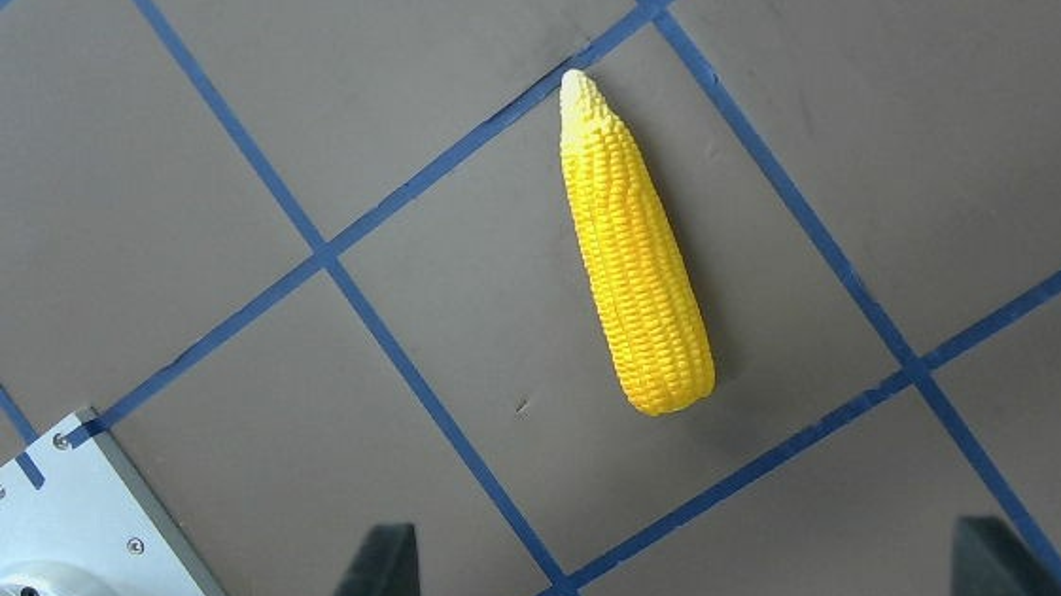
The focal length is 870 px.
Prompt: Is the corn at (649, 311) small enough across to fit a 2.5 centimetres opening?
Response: No.

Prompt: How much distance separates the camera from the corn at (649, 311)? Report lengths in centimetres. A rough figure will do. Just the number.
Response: 44

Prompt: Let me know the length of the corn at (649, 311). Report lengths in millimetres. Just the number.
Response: 183

